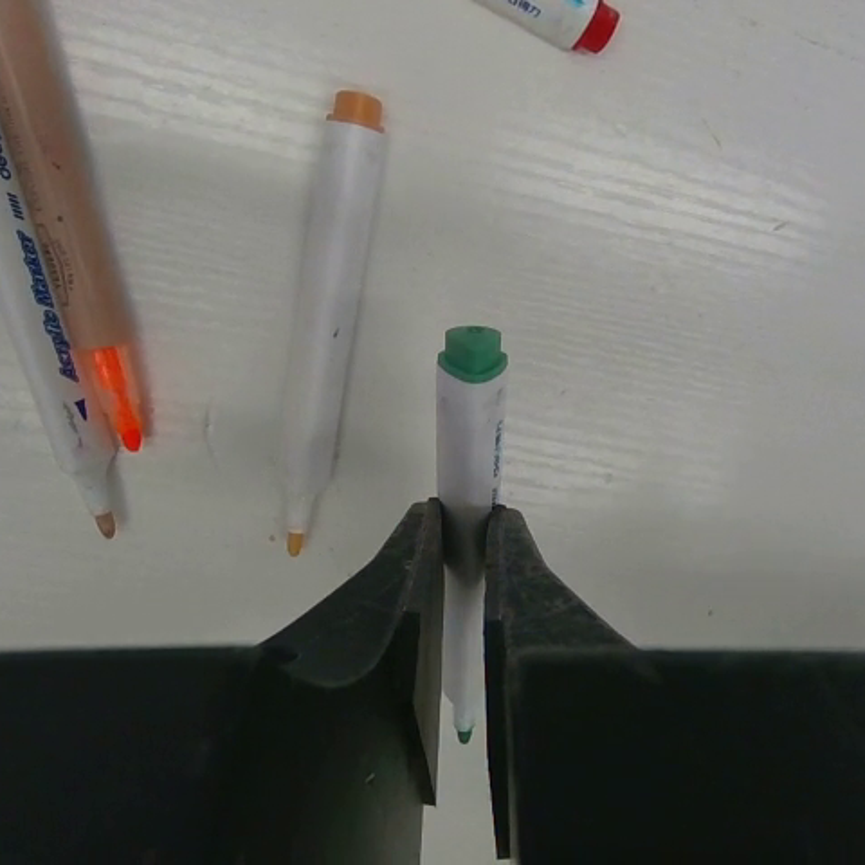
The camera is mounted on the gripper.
Is the gripper going to be short of the brown cap at (361, 109) even after moving 20 cm in the direction it points? Return a boolean.
false
Measure how far the green cap at (474, 359) is from the gripper's fingertips. Measure in centimeters. Reply in plain English.
My estimate: 4.2 cm.
If we only count the gripper's forward direction, how far is the red cap at (597, 35) from the fingertips, in centimeters? Reply in plain English.
8.8 cm.
